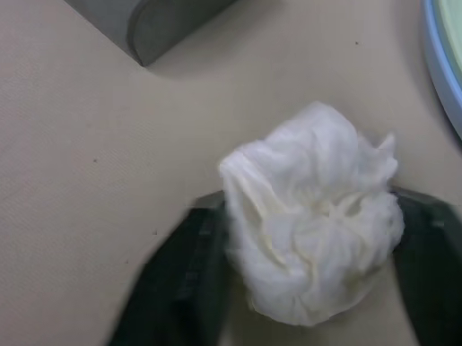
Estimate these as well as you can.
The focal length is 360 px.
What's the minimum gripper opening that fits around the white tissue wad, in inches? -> 1.6 inches
